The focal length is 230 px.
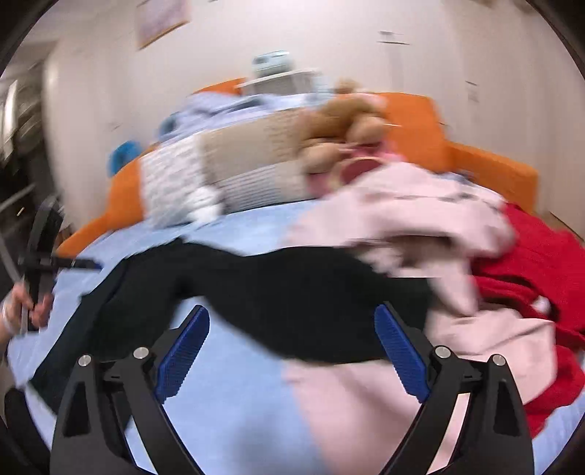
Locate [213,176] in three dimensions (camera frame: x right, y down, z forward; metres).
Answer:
(-0.316, -0.270, 0.822)

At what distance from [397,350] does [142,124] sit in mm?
1817

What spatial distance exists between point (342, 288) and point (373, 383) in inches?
3.80

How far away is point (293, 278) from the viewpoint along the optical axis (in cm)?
24.6

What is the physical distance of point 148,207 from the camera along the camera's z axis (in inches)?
35.47

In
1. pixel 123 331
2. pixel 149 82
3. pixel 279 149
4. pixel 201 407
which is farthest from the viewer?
pixel 149 82

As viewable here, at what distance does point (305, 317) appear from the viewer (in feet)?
0.749

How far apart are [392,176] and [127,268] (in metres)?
0.728

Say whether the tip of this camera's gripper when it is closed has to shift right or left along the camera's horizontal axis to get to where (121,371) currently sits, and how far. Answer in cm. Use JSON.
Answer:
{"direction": "left", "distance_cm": 6.0}

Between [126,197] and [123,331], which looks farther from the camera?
[126,197]

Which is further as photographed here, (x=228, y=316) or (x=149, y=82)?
(x=149, y=82)

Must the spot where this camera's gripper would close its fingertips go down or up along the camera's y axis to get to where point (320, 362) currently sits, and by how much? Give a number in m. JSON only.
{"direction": "down", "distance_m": 0.087}

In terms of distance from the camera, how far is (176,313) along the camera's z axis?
359 mm

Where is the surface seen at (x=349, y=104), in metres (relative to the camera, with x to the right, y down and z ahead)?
(0.193, -0.491, 0.664)

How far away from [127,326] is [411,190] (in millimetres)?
530

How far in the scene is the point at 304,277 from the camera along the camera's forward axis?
23.6 cm

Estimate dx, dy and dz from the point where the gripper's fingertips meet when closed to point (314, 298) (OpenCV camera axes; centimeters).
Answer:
(2.0, 1.8, 9.7)

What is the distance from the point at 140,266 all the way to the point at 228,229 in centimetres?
30.7

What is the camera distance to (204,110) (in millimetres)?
949

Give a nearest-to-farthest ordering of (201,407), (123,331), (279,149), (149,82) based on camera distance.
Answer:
1. (201,407)
2. (123,331)
3. (279,149)
4. (149,82)

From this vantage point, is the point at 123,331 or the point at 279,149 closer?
the point at 123,331

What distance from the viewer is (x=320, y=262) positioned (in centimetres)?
22.7

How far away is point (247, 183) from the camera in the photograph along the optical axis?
2.598 feet

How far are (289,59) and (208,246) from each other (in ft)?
3.306

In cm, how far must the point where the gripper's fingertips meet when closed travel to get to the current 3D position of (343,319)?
9.6

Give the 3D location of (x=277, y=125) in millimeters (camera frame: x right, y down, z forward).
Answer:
(-61, -434, 736)

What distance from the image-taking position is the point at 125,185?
3.458ft
